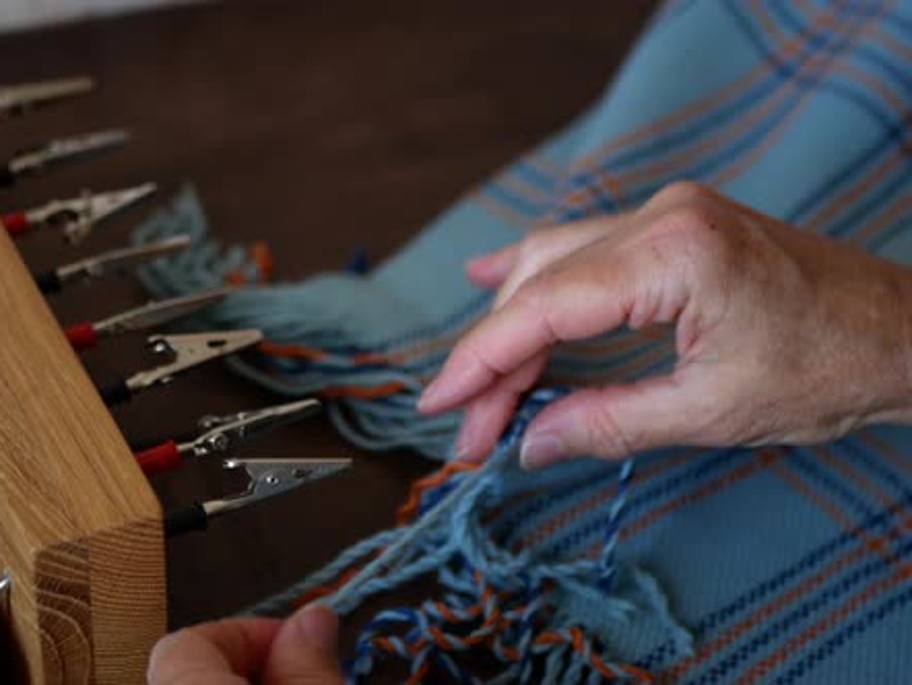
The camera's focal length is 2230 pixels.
As the crow flies, the metal alligator clip @ <256, 487> to point <756, 562> is 15 cm.
From point <316, 197> to point <275, 368> it is 11 cm.
Judging by eye, the metal alligator clip @ <256, 487> is 56 cm from the camera.
Between point <865, 450> and point <316, 197>, the one that lies farther from the camera is point <316, 197>.
The camera's distance to point <756, 562> comes out to 62 cm.
Point <275, 368> has a depth from the camera of 68 cm.
